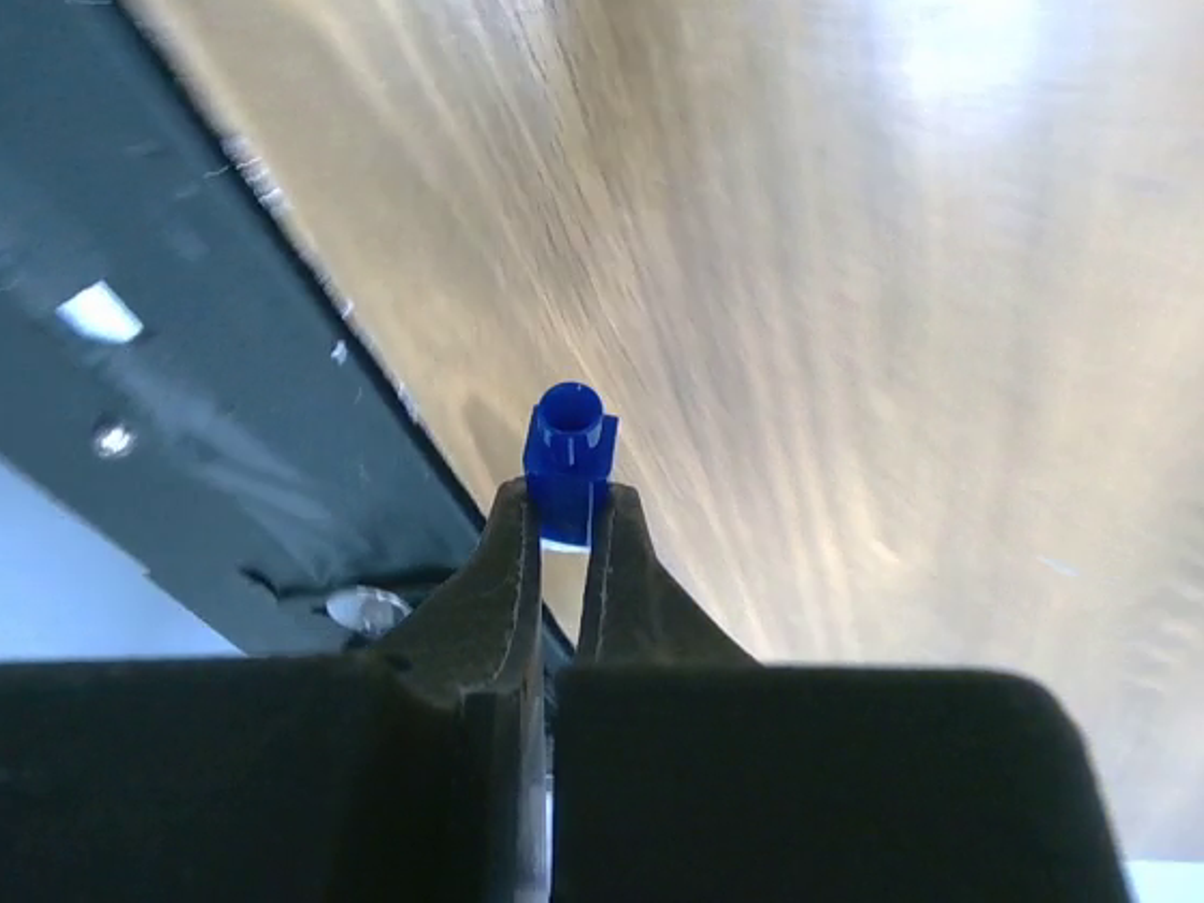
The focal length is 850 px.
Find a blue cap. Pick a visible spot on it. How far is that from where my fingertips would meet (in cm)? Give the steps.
Where the fingertips would meet: pixel (577, 503), depth ≈ 14.9 cm
Blue cap: pixel (570, 441), depth ≈ 11.9 cm
Forward = object depth - fingertip depth = 11.9 - 14.9 = -3.0 cm
Right of the fingertips ≈ 0.0 cm
Down from the fingertips ≈ -1.3 cm
Distance = √(forward² + right² + down²) = √((-3.0)² + 0.0² + (-1.3)²) = 3.3 cm
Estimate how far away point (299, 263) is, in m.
0.17
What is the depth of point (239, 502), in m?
0.25
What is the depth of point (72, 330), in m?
0.19
